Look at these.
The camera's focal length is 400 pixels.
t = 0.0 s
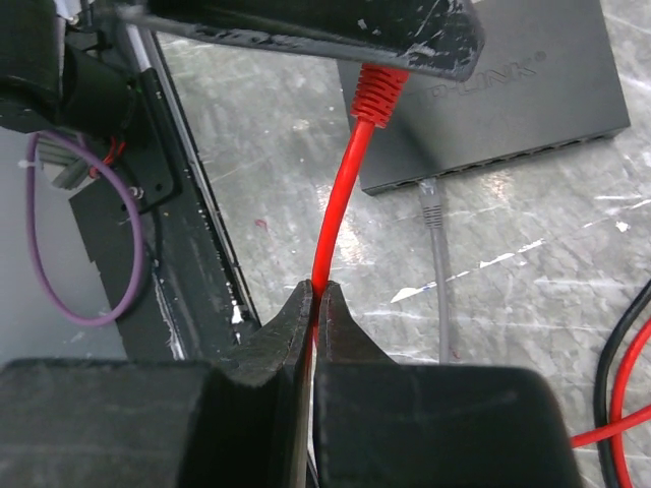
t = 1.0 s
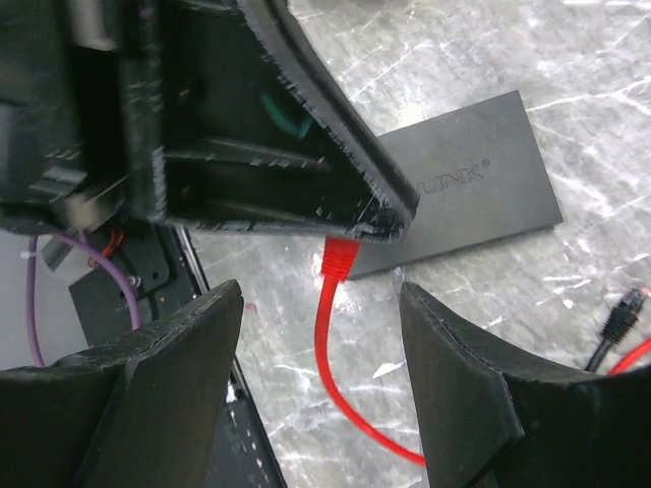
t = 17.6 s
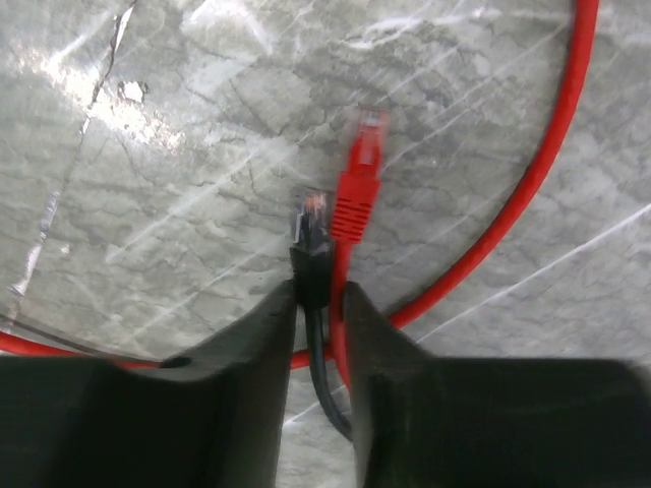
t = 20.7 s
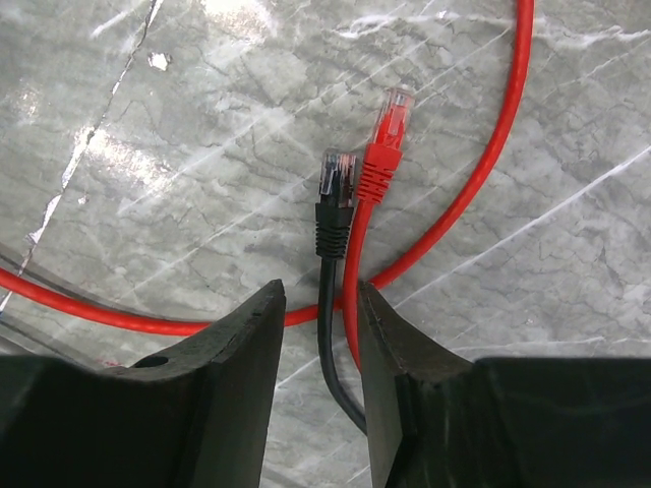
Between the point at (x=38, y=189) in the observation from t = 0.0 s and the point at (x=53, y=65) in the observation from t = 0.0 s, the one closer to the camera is the point at (x=53, y=65) in the observation from t = 0.0 s.
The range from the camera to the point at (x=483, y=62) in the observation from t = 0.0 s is 25 cm.
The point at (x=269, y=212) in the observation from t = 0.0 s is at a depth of 32 cm.
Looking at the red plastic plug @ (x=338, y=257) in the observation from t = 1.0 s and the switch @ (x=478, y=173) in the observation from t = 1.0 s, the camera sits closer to the red plastic plug.
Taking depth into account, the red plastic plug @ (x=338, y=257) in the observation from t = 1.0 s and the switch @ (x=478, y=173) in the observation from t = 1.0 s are 17 cm apart.
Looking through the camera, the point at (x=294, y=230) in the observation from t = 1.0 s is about 13 cm away.
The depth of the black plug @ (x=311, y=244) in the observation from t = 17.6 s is 14 cm.
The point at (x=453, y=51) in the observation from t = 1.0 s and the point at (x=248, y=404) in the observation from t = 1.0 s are 34 cm apart.
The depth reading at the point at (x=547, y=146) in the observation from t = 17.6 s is 13 cm.
